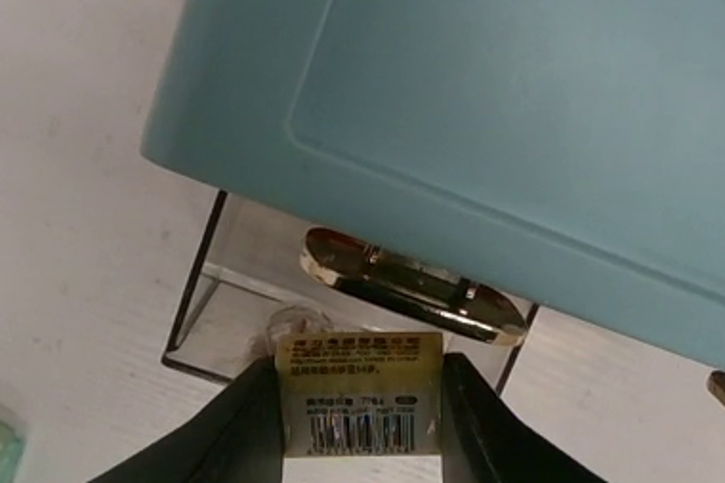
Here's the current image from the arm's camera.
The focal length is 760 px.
[INFO] the blue box seen at 636,39 left/right of gripper: right
[INFO] the blue box seen at 636,39 depth (metres): 0.085
